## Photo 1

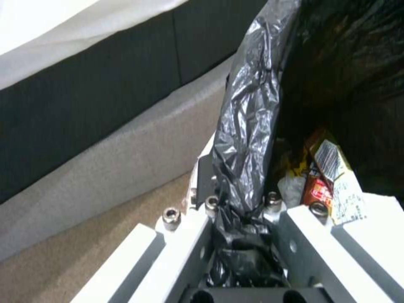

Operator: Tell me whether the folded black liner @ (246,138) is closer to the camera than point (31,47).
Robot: Yes.
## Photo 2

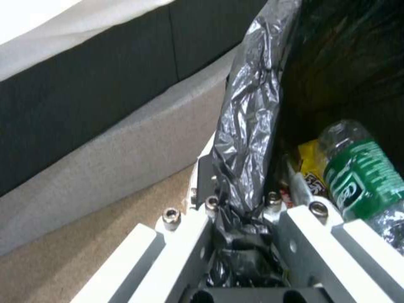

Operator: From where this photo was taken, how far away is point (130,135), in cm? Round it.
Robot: Roughly 40 cm.
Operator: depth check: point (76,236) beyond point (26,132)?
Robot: Yes.
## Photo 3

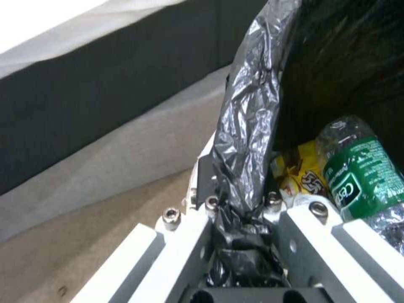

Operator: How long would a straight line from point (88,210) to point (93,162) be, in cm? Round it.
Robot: Roughly 15 cm.
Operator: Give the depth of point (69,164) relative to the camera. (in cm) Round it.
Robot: Roughly 40 cm.
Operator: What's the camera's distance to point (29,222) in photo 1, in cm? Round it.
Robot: Roughly 42 cm.
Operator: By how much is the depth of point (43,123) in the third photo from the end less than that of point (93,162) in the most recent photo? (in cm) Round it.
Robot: 13 cm.
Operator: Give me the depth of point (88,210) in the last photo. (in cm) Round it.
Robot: Roughly 51 cm.
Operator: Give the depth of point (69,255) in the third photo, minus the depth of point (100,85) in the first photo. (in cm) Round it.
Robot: 16 cm.
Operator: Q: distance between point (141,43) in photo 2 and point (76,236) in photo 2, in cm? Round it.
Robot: Roughly 37 cm.
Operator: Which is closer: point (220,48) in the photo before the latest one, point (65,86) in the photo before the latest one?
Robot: Point (65,86) in the photo before the latest one.
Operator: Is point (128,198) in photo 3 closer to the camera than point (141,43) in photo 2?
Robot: No.
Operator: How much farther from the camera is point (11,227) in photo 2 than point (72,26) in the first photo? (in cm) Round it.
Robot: 19 cm.
